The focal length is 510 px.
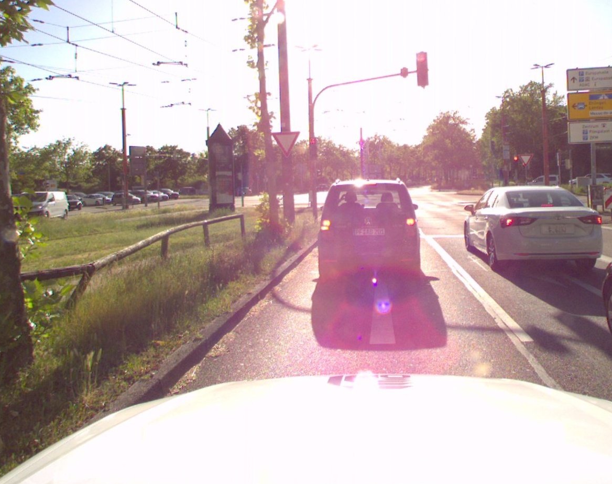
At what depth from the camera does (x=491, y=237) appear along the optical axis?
861 cm

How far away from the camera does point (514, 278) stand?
7.87m

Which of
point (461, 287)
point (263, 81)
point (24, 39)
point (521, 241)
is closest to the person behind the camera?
point (24, 39)

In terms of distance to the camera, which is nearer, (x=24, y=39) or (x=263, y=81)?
(x=24, y=39)

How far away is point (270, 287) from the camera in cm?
761

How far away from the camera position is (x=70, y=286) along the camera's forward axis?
4.55 m

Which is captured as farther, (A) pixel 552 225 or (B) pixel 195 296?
(A) pixel 552 225

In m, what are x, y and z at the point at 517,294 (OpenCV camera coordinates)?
(2.86, 0.70, 6.69)

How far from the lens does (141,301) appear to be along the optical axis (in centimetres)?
580

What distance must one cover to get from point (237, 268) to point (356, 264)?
194 centimetres

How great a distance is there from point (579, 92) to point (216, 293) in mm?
20105

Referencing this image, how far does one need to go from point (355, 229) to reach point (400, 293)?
4.26 feet

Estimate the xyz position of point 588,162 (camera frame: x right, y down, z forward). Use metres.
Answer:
(40.47, -11.02, 67.92)

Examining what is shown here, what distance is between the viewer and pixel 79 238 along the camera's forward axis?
17269mm

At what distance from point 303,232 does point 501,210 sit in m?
6.28

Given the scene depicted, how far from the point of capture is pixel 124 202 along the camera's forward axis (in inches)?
2105

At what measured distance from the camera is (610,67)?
19862mm

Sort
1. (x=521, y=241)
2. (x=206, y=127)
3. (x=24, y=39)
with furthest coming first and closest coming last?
1. (x=206, y=127)
2. (x=521, y=241)
3. (x=24, y=39)

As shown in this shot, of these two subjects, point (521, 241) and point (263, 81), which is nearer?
point (521, 241)

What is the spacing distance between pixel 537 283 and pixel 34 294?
6.40 m

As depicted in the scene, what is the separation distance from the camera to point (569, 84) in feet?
67.1

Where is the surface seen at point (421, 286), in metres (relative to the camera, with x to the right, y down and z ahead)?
(1.76, 0.65, 7.59)

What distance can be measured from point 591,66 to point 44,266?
21567 millimetres
